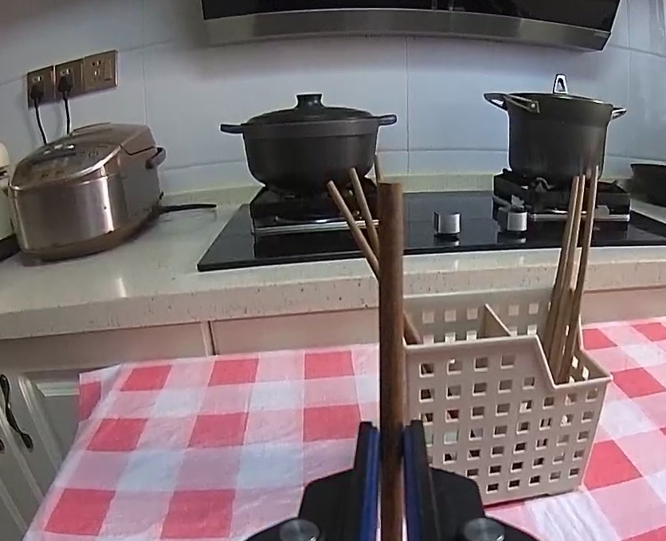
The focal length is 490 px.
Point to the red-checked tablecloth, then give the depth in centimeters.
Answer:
(203, 431), 45.6 centimeters

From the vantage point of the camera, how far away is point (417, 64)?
3.477 ft

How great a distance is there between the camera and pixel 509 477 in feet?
1.03

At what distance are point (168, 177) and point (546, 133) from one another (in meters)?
0.83

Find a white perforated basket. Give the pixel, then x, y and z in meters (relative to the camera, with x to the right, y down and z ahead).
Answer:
(506, 423), at (0.113, 0.100, 0.297)

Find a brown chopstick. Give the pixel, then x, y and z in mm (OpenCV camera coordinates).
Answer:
(392,311), at (15, 11, 125)

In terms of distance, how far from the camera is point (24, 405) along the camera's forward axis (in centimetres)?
62.6

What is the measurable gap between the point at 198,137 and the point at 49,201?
443 millimetres

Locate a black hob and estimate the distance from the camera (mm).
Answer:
[450, 232], 676 mm

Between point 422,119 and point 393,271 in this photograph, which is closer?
point 393,271

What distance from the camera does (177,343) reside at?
60.0 centimetres

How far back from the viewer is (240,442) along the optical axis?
43.5 centimetres

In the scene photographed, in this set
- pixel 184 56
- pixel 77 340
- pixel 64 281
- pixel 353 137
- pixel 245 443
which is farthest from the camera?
pixel 184 56

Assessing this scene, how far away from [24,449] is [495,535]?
827 millimetres

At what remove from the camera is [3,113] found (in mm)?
1027

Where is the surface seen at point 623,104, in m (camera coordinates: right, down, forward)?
(0.754, -0.464, 1.094)

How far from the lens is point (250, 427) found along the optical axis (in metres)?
0.46

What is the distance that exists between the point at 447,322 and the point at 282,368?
0.882ft

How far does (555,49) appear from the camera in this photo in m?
1.05

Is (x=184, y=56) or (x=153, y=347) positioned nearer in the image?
(x=153, y=347)

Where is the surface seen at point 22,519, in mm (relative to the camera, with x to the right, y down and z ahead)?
(-603, 441, 702)
